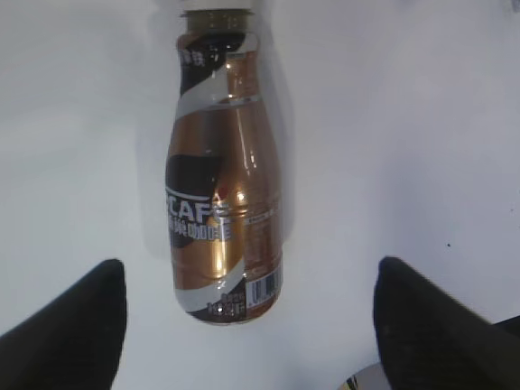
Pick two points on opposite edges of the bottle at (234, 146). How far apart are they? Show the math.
Actual size: about 5.0 cm
Endpoints: (169, 148), (275, 146)
Size in the image = sqrt((275 - 169)^2 + (148 - 146)^2) = 106 px
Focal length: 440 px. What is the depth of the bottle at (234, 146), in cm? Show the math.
Distance = focal length * actual size / size in the image = 440 * 5.0 / 106 = 20.8 cm
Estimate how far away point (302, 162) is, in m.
0.250
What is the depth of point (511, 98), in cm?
23.9
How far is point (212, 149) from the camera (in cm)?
19.4
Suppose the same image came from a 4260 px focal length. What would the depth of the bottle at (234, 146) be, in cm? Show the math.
Distance = focal length * actual size / size in the image = 4260 * 5.0 / 106 = 200.9 cm
